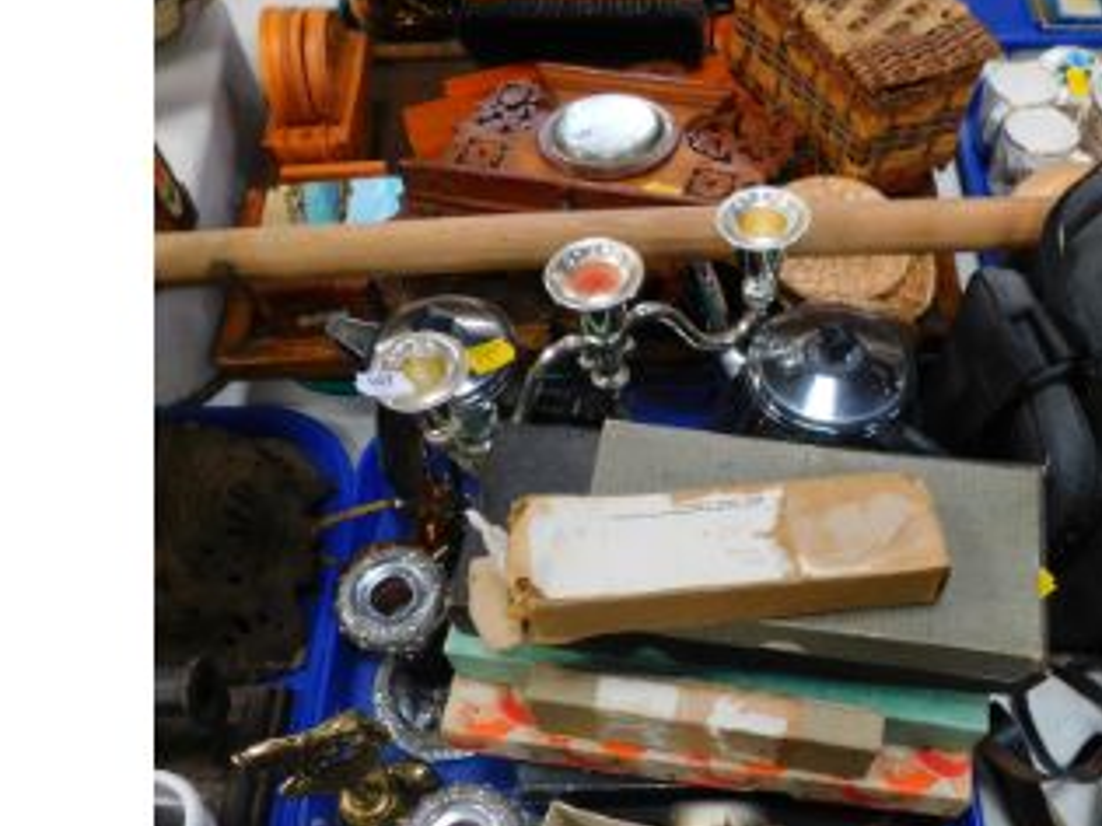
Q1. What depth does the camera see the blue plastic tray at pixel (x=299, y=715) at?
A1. The estimated depth of the blue plastic tray at pixel (x=299, y=715) from the camera is 822 mm.

